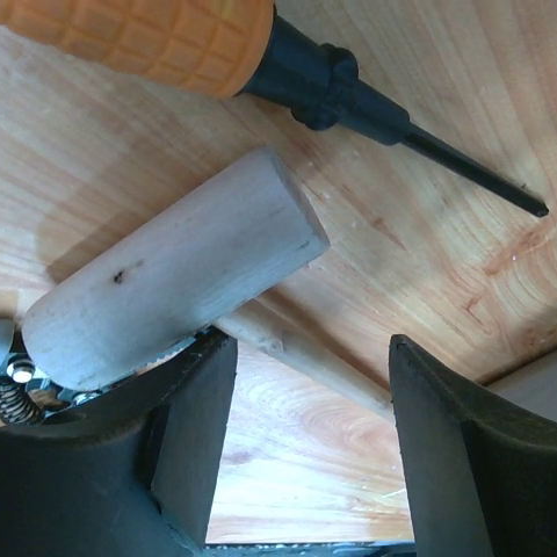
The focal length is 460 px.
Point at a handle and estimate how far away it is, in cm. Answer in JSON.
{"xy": [252, 324], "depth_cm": 13.8}
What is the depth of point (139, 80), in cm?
8.9
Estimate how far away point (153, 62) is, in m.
0.067
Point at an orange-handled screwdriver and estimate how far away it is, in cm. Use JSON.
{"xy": [210, 46], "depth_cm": 6.8}
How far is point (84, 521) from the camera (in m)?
0.060
